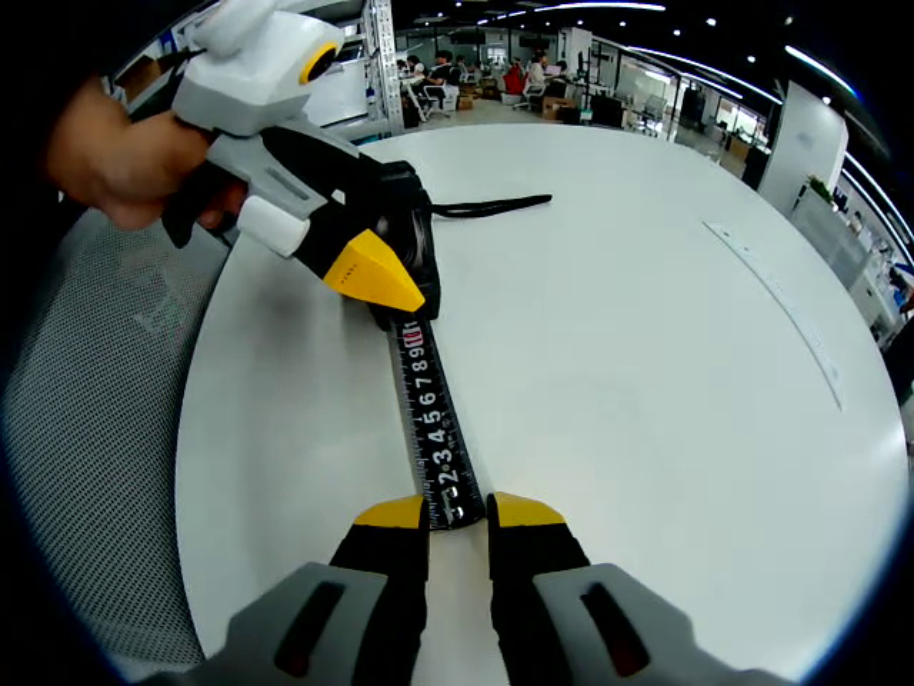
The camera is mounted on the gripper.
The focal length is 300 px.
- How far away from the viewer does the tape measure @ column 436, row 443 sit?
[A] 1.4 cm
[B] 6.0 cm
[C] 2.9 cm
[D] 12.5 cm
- D
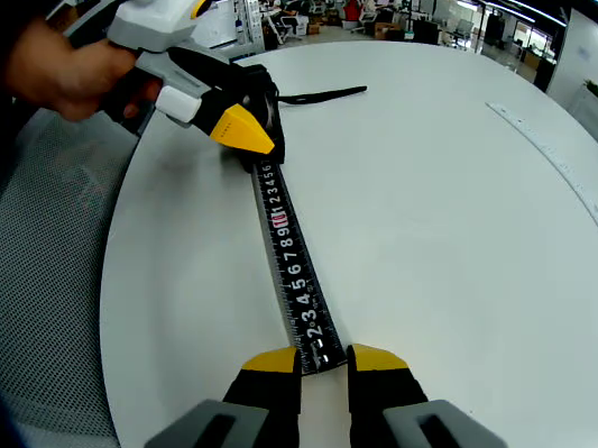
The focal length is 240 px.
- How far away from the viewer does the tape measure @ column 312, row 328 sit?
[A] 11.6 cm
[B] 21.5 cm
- A
